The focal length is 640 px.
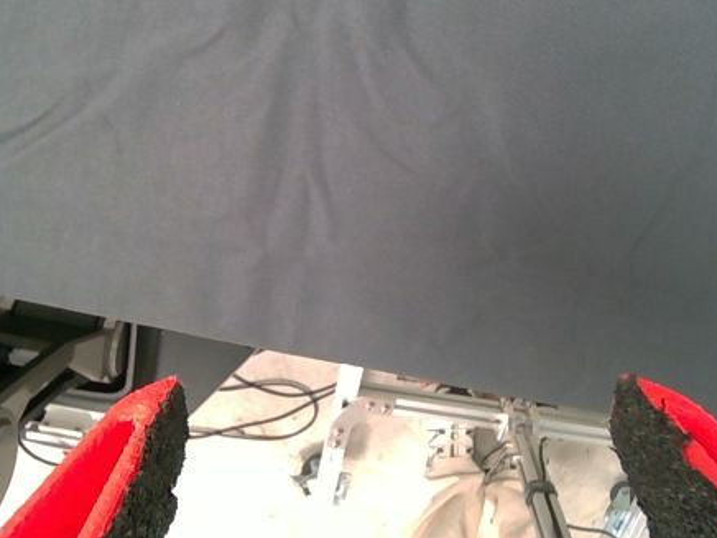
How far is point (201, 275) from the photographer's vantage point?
0.282 metres

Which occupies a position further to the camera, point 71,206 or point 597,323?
point 597,323

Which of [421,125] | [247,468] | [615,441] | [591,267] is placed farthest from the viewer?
[247,468]

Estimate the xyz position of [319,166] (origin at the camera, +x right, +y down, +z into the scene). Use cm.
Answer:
(-1.6, -4.2, 26.1)

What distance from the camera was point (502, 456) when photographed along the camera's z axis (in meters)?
1.540

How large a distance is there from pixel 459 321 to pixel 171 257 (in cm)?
13.2

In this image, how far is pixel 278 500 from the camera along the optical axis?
1.677 meters

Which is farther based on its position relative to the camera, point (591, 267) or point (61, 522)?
point (591, 267)

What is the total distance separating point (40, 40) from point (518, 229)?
0.679 ft

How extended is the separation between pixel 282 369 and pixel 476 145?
1294 millimetres

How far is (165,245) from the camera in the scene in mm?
275

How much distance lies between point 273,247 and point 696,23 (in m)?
0.188

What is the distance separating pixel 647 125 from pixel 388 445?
143.2 centimetres

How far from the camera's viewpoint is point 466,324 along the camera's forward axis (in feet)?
0.963

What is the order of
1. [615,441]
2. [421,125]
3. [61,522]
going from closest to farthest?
[61,522] < [615,441] < [421,125]

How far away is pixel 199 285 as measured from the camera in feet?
0.931

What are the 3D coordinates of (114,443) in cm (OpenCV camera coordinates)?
(-3.1, 2.2, 8.1)

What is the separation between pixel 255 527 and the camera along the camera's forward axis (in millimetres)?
1719

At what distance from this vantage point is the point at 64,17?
23.3 centimetres

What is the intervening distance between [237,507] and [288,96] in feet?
5.351

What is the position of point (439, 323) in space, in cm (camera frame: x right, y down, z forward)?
(3.7, 2.5, 29.3)

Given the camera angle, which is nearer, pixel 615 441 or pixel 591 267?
pixel 615 441

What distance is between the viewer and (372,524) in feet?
5.600
